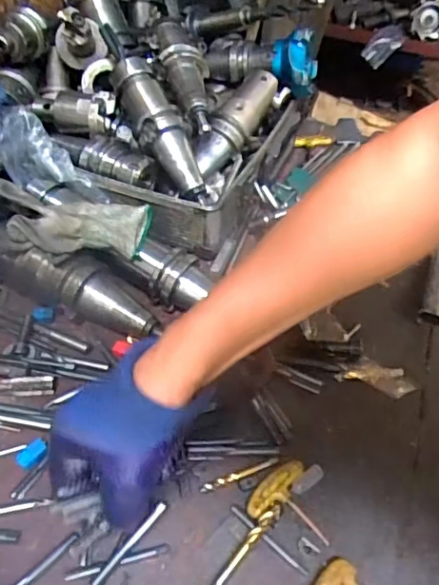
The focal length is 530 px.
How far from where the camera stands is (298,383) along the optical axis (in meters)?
0.501

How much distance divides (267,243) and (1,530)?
0.940 ft

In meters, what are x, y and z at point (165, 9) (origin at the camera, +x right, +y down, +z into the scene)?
(-0.082, -0.425, 0.777)

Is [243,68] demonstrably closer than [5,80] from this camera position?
No

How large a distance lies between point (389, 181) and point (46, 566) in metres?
0.355

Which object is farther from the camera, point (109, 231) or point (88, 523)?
point (109, 231)

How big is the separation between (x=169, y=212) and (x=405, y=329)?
10.75 inches

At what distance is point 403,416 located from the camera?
1.593 ft

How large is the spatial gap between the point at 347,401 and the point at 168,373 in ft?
0.715

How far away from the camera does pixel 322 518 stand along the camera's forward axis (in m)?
0.435

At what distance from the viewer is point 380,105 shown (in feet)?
5.468

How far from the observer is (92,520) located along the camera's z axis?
0.387 m

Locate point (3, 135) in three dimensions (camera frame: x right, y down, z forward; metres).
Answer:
(-0.216, -0.158, 0.535)

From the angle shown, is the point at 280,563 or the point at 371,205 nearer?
the point at 371,205

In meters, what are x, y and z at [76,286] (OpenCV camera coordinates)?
(-0.133, -0.006, 0.507)

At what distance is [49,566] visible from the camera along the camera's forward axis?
1.301 feet

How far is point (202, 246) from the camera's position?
580 millimetres

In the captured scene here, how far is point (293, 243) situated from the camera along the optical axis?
34.8 cm

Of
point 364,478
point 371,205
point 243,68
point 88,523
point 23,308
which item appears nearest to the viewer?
point 371,205

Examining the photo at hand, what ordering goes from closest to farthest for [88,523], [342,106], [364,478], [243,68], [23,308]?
[88,523], [364,478], [23,308], [243,68], [342,106]

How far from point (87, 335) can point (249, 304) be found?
0.230 meters

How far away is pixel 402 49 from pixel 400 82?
1.019ft

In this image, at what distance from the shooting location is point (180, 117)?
56.2cm
